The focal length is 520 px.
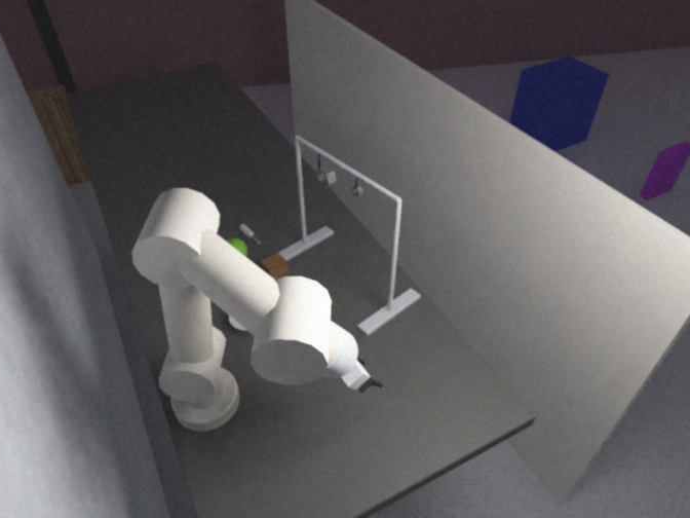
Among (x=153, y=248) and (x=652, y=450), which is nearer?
(x=153, y=248)

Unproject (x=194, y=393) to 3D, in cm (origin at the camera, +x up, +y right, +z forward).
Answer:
(-21.8, -24.5, 84.2)

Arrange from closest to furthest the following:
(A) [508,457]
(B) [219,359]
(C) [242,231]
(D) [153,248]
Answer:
(D) [153,248] < (B) [219,359] < (C) [242,231] < (A) [508,457]

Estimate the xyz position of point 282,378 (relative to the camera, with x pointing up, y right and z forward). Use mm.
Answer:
(-143, -74, 623)

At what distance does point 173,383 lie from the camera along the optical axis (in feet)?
2.71

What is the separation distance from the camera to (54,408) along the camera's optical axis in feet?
2.32

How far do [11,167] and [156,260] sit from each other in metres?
0.62

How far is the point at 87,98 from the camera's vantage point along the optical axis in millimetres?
1856

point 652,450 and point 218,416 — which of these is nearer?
point 218,416

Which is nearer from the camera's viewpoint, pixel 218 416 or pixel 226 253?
pixel 226 253

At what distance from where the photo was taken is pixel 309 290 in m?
0.63

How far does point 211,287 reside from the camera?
0.63 meters

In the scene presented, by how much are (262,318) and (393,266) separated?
0.45 metres

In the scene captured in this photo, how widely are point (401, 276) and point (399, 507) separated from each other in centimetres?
76.7

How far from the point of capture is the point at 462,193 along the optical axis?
1.45 meters

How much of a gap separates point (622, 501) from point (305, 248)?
47.32 inches

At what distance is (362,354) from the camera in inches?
40.63

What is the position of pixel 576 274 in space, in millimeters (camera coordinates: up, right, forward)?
(-35, 513, 1175)

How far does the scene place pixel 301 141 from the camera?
3.440 feet

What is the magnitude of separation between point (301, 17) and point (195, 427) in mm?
1642

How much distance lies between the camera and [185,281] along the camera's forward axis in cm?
66.4

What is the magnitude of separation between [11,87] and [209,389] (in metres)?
1.22

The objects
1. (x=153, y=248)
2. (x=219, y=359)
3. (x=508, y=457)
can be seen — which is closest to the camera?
(x=153, y=248)
